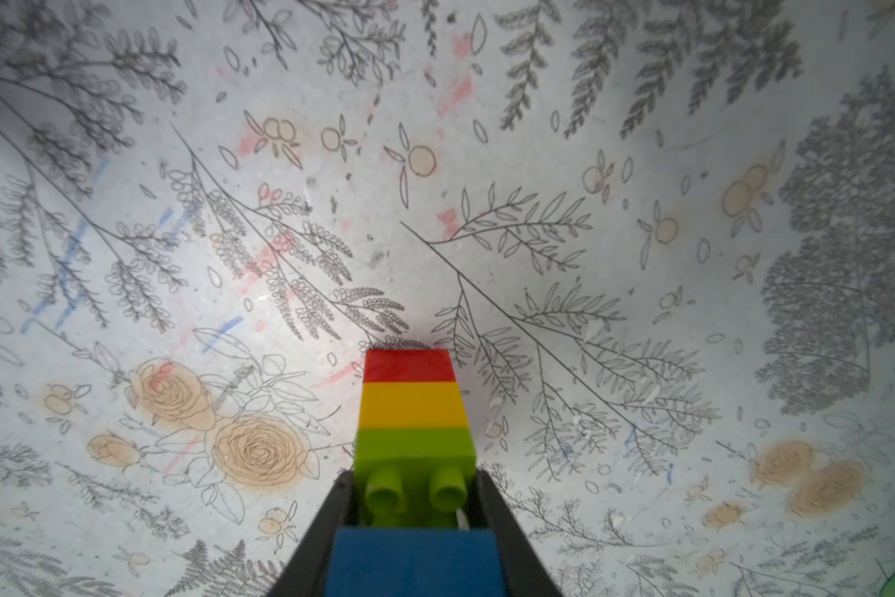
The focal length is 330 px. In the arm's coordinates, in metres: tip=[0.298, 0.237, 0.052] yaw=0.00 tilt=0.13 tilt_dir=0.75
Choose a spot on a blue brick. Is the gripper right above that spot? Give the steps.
Blue brick: at (413, 562)
Spot straight below the gripper: (415, 489)
Offset right in the image ≈ -0.003 m
Offset up in the image ≈ 0.015 m (measured parallel to the ground, though from here the point appears below the landing spot)
Image right, in the arm's axes = (cos(yaw), sin(yaw)) = (cos(0.00), sin(0.00)) = (1.000, 0.000)
Image up, in the arm's axes = (-sin(yaw), cos(yaw)) = (0.000, 1.000)
Move = offset right · image right + offset up · image up = -0.003 · (1.000, 0.000) + 0.015 · (0.000, 1.000) = (-0.003, 0.015) m
Goal = tip + move = (0.298, 0.237) + (-0.003, 0.015) = (0.295, 0.252) m
Distance to move = √((-0.003)² + 0.015²) = 0.015 m
Lined up (within 0.02 m)? 0.015 < 0.02, so yes
